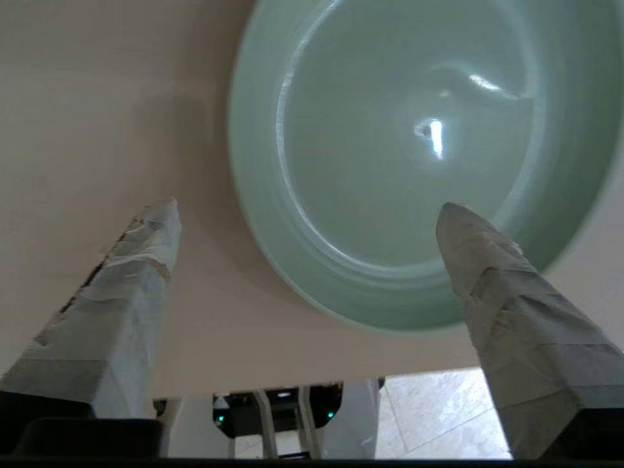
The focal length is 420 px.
<question>Which is nearer to us in this shot, point (195, 428) or point (413, 247)? Answer in a sentence.</question>
<answer>The nearer one is point (413, 247).</answer>
<question>Which is nearer to us in this shot, point (446, 407) or point (299, 137)? Answer in a sentence.</question>
<answer>The nearer one is point (299, 137).</answer>
<question>How far back from the lens is point (210, 255)? Answer in cm. Tell me briefly.</question>
<answer>19.8 cm or so.</answer>
<question>For this image, determine the depth of point (304, 86). Answer in cm. Answer in a sentence.</question>
<answer>I'd estimate 19.2 cm.</answer>
<question>What's the camera depth reading for point (263, 240)? Answer in cm. Tell me briefly.</question>
<answer>18.0 cm or so.</answer>
